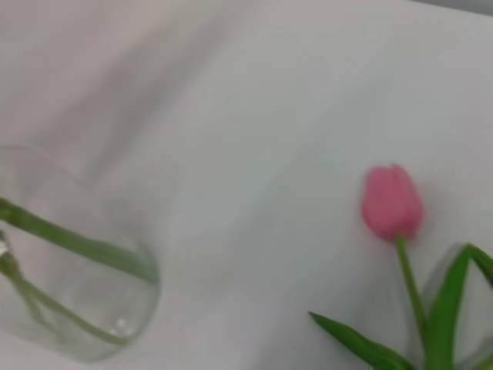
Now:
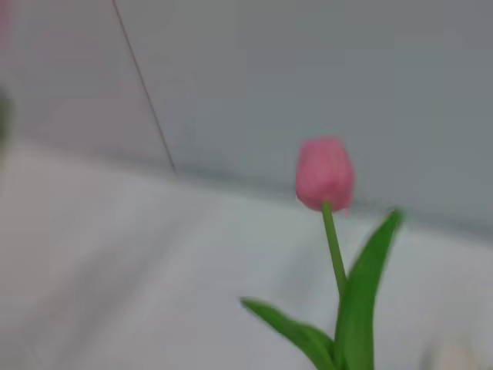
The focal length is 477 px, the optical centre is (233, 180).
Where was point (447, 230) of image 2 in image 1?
out of view
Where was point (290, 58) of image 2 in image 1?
out of view
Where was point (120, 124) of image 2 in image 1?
out of view
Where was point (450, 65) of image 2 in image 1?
out of view
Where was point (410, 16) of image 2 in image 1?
out of view
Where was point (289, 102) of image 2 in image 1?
out of view
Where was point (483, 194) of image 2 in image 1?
out of view
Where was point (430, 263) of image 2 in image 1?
out of view
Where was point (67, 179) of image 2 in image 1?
out of view
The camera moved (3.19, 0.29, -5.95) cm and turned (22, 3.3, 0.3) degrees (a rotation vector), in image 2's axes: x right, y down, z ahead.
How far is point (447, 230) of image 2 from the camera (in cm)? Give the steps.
In image 1: out of view, so can't triangulate
Depth by eye ~ 43.5 cm
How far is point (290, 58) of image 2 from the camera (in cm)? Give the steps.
In image 1: out of view, so can't triangulate
Depth by eye ~ 40.4 cm
